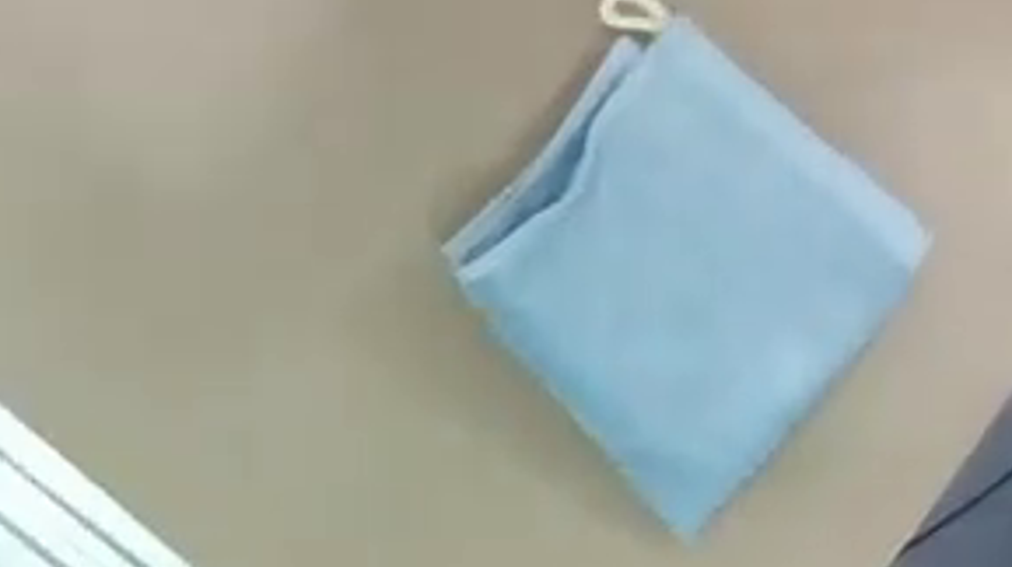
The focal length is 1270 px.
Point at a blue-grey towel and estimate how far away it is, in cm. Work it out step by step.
Pixel: (691, 271)
Endpoints: (539, 158), (820, 395)
Size in the image = sqrt((820 - 539)**2 + (395 - 158)**2) = 368 px
Physical size ~ 16.8 cm
Depth = focal length * physical size / size in the image = 1270 * 16.8 / 368 = 58.0 cm
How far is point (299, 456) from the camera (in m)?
0.584
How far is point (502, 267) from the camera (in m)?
0.533
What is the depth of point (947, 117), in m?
0.566
